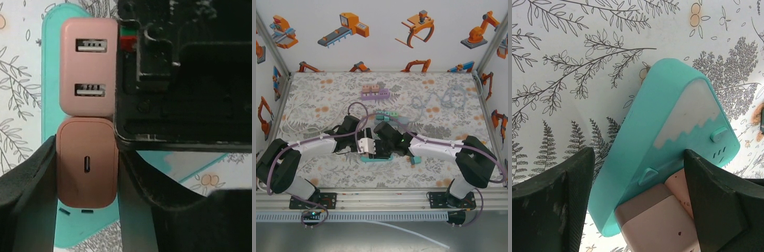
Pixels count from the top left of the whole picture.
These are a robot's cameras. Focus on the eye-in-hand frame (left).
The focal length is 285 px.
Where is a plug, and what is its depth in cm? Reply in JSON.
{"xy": [87, 180], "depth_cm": 12.3}
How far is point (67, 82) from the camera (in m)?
0.12
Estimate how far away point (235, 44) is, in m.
0.07
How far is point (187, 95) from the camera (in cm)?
8.5
